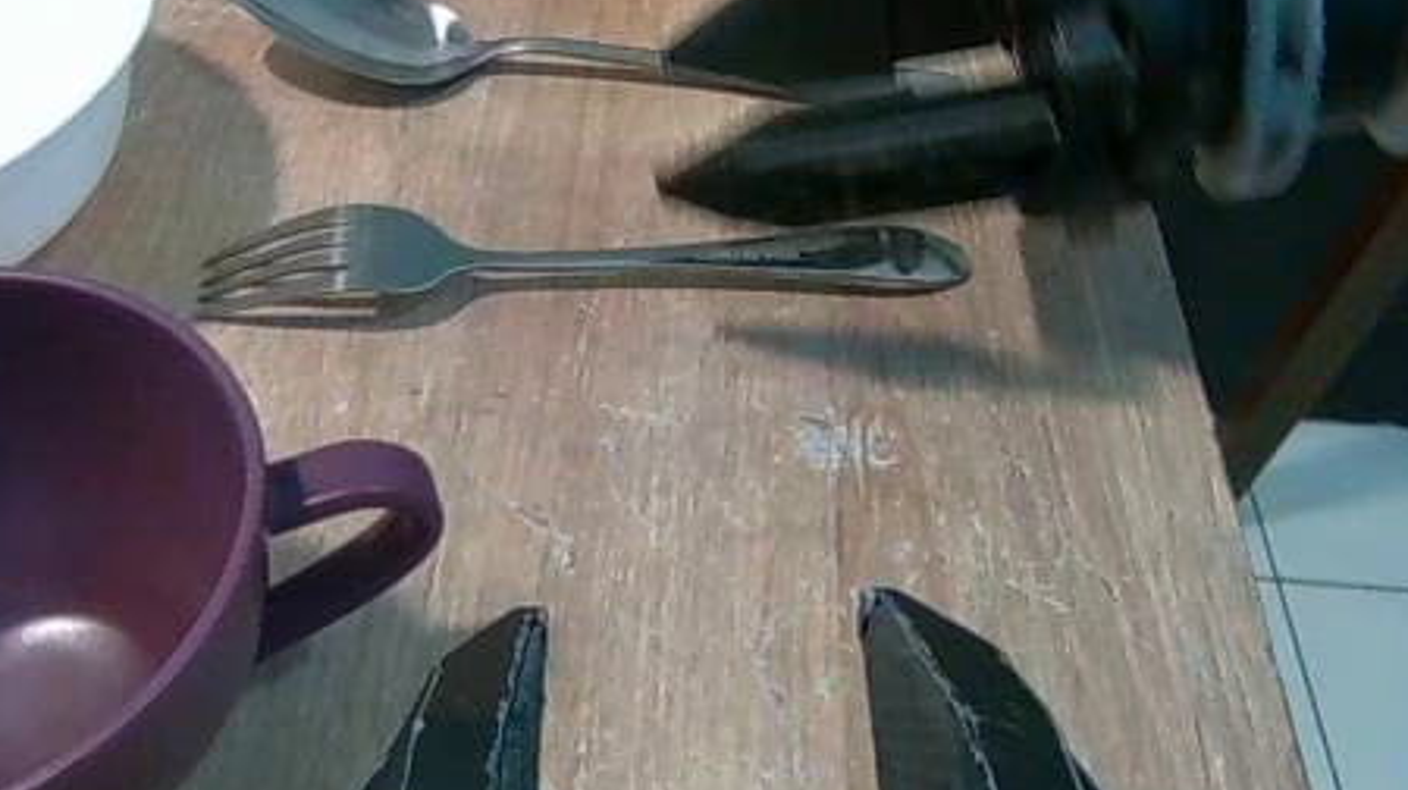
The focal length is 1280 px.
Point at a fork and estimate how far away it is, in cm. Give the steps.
Location: (374, 258)
Edges: (204, 264), (956, 245)
Size in the image = √((956 − 204)² + (264 − 245)²) = 752 px
Physical size ≈ 17.3 cm
Distance from the camera = focal length × physical size / size in the image = 1280 × 17.3 / 752 = 29.4 cm
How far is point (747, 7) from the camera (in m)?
0.31
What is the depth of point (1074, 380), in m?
0.27
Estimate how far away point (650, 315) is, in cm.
28.3
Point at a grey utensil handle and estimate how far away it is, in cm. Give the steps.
Location: (876, 258)
Edges: (475, 258), (964, 258)
Size in the image = 964 − 475 = 489 px
Physical size ≈ 11.3 cm
Distance from the camera = focal length × physical size / size in the image = 1280 × 11.3 / 489 = 29.6 cm
